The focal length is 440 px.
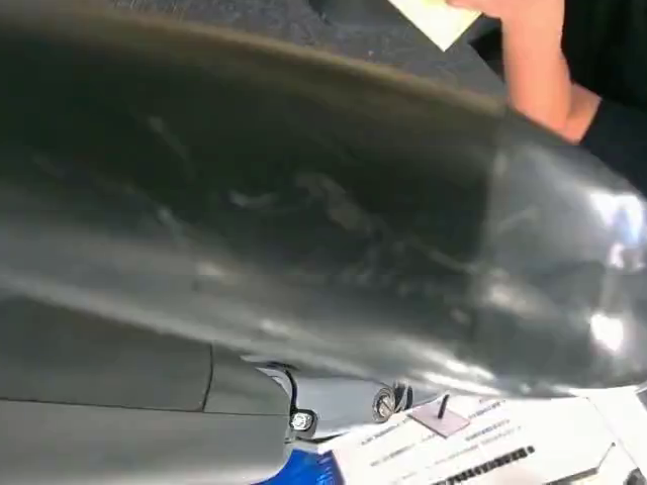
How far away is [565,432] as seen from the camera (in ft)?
15.309

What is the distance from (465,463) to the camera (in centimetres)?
502.5

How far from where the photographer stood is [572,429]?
4.687 metres

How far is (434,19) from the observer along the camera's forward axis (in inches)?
17.80

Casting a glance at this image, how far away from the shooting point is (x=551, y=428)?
4.673 meters
